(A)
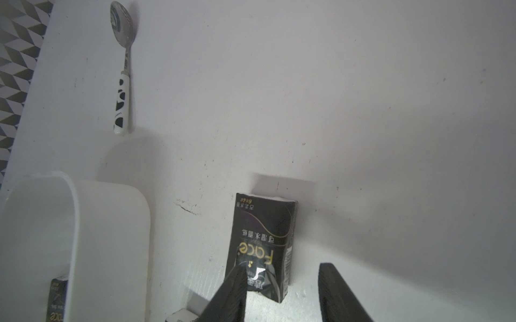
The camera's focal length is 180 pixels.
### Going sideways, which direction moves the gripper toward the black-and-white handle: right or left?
Left

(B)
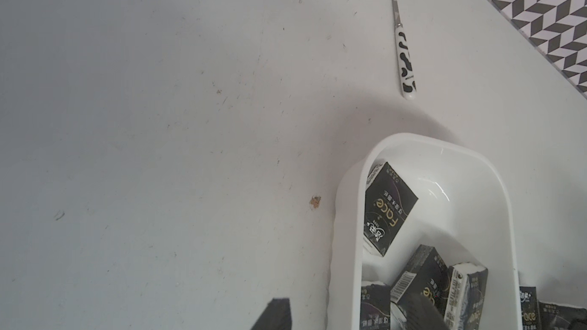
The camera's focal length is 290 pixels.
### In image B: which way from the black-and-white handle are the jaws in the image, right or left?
Left

